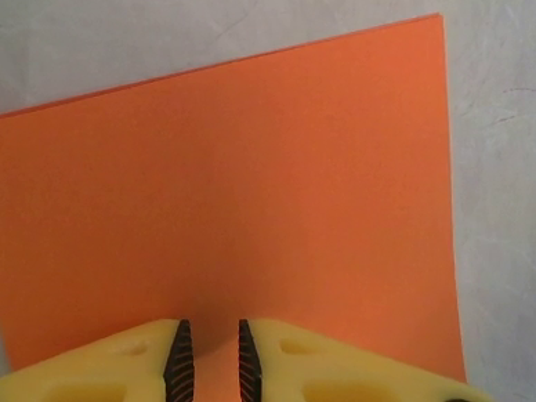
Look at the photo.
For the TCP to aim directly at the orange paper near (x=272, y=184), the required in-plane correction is eleven millimetres right and twenty-three millimetres up.
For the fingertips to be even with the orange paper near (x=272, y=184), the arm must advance fifteen millimetres.
